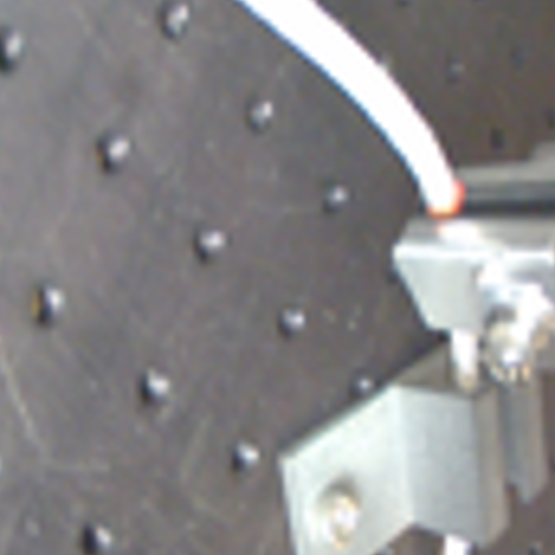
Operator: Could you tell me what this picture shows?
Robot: It shows a blurry close-up of a dark surface dotted with a regular pattern of small holes or studs, with silvery metal brackets on the right and a curved white cord running down to them.
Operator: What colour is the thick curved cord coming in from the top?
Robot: The cord is white.
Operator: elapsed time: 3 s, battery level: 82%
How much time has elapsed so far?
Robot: The elapsed time is 3 seconds.
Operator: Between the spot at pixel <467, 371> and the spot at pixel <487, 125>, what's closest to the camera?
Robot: spot at pixel <467, 371>
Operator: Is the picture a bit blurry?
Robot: Yes, it is.
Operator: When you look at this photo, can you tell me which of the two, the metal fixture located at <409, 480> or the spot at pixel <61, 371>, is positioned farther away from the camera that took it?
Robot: metal fixture located at <409, 480>
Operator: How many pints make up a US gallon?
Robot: 8 pints
